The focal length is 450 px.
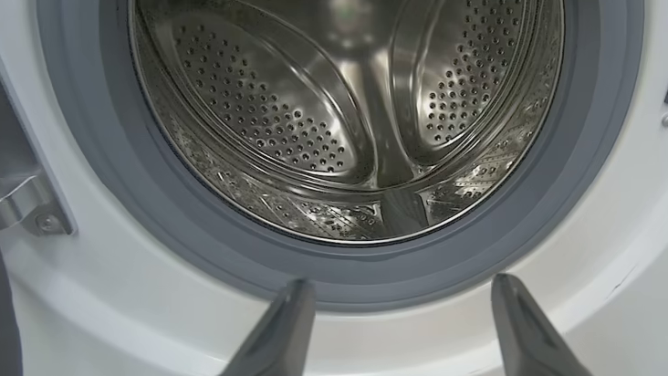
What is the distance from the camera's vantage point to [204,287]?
350mm

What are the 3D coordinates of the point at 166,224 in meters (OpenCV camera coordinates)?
(-0.113, 0.026, 0.328)

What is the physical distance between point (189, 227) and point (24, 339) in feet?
0.472

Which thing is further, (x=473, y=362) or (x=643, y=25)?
(x=473, y=362)

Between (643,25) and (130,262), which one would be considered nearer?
(643,25)

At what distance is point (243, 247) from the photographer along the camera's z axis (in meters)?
0.347

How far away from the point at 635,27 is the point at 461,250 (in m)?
0.194

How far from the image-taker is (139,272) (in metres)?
0.346

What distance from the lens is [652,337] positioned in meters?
0.309

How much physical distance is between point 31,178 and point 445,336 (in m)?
0.309

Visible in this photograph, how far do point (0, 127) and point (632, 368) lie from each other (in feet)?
1.567

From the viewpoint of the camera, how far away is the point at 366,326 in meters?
0.363

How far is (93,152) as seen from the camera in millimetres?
301

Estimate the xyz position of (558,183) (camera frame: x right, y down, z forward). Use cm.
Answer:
(16.0, -0.5, 29.7)

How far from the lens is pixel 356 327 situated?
0.364m

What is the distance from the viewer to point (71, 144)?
0.298 meters

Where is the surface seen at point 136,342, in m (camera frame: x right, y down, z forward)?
(-0.149, 0.118, 0.354)

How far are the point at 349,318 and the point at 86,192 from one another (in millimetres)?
203

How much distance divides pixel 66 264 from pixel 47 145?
0.086 metres

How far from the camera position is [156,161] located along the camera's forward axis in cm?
32.2
